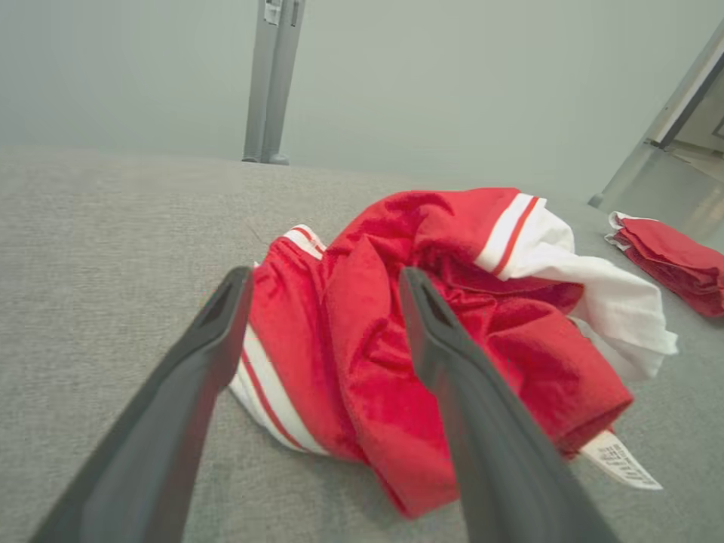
What's the camera depth reading for point column 193, row 250?
[A] 4.0 in [B] 1.9 in [C] 8.7 in
C
Compute the depth of the crumpled red-and-white garment at column 345, row 363 in camera coordinates.
[A] 2.9 in [B] 5.6 in
B
How far off is point column 543, row 124 from whoever took this picture?
[A] 138.3 in [B] 33.5 in [C] 86.2 in [D] 53.7 in
B
Report the point-to-point distance between point column 538, row 243 and the crumpled red-and-white garment at column 345, row 363.
[A] 2.7 in [B] 1.6 in [C] 4.6 in
C
In this picture, how far from the camera is point column 151, row 268?
[A] 7.9 in [B] 14.6 in
A
Relative to the camera, is point column 538, row 243 nearer than point column 14, row 432?
[A] No [B] Yes
A
Is point column 436, row 213 set back farther from the camera than point column 95, row 117?
[A] Yes [B] No
B
What is the distance between point column 436, row 213 and point column 151, row 268, measured point to point?
[A] 6.3 in [B] 19.2 in [C] 33.4 in [D] 11.0 in
A
